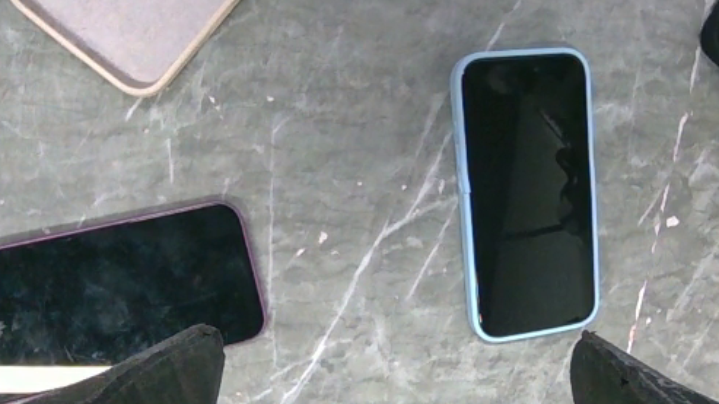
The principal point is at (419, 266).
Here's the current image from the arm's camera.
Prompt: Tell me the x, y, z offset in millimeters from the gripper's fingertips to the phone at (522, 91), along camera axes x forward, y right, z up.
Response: [174, 59, 107]

